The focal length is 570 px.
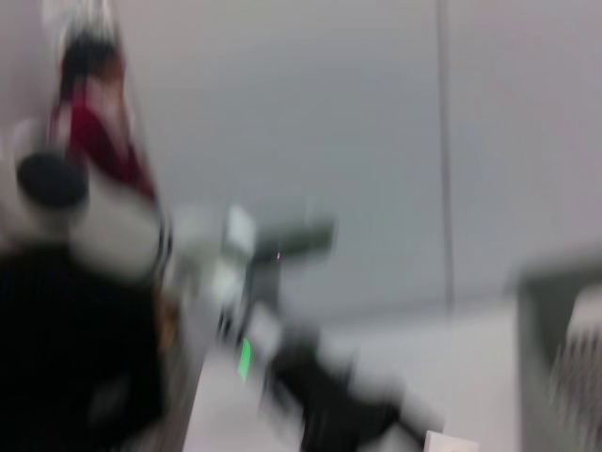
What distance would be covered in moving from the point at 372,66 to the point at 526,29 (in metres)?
0.190

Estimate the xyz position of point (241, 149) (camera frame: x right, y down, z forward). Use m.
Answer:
(-0.087, -0.104, 0.753)

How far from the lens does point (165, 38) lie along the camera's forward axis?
0.700m

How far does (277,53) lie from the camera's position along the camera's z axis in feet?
2.317

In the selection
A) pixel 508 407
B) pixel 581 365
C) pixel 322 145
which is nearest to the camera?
pixel 581 365

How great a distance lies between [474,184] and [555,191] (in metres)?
0.112

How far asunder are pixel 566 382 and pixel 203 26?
21.78 inches

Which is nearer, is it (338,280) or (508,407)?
(508,407)

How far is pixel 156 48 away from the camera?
2.315 ft

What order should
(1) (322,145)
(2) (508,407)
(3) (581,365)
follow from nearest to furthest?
(3) (581,365) → (2) (508,407) → (1) (322,145)

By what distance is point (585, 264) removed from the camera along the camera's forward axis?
491 millimetres

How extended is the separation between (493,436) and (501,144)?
0.369 m

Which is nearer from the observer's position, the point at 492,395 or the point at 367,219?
the point at 492,395

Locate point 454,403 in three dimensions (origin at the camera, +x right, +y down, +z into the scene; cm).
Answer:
(17.0, 20.2, 65.9)

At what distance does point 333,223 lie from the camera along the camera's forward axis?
78.7cm

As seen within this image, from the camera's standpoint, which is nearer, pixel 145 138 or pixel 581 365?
pixel 581 365

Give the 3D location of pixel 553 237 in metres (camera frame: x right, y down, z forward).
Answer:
(0.347, 0.014, 0.808)

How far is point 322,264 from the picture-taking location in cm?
81.2

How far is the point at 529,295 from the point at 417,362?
0.284 m

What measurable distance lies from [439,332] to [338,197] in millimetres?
239

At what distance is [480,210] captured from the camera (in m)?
0.792

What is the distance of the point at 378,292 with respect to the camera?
83.0 cm

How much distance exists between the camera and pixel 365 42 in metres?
0.703
